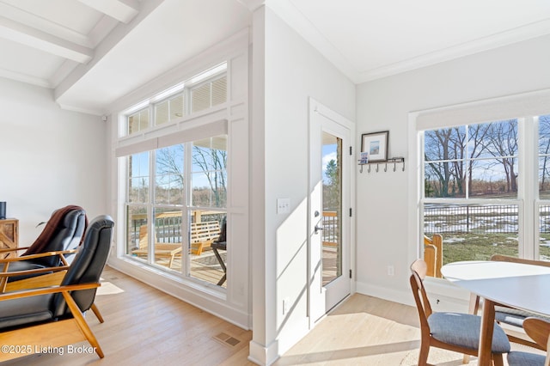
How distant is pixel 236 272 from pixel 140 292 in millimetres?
1550

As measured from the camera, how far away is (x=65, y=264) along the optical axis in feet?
8.73

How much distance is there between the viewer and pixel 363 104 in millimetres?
3189

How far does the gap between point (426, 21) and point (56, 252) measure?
4.09 metres

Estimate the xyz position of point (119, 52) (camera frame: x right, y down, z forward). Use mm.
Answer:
(-1636, -1366, 2723)

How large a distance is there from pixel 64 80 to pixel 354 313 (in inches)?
193

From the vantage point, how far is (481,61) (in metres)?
2.50

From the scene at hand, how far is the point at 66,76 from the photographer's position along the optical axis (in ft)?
12.1

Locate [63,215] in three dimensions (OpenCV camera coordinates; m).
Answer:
(-2.31, 0.35, 2.82)

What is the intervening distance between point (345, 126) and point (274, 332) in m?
2.21

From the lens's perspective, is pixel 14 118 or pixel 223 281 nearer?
pixel 223 281

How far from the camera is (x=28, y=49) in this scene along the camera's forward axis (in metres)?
3.11

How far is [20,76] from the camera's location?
374 centimetres

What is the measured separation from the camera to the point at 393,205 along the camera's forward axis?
294 centimetres

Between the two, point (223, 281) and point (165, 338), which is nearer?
point (165, 338)

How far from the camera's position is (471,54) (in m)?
2.54

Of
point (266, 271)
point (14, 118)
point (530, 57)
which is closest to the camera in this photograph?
point (266, 271)

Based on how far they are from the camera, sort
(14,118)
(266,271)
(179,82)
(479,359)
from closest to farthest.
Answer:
1. (479,359)
2. (266,271)
3. (179,82)
4. (14,118)

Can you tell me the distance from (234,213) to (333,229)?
1087 millimetres

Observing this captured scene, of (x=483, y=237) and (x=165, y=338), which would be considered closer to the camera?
(x=165, y=338)

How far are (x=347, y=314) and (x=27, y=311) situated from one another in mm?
2569

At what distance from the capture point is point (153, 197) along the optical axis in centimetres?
374

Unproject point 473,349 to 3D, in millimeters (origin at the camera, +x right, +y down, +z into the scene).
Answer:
(1020, 853, 1331)
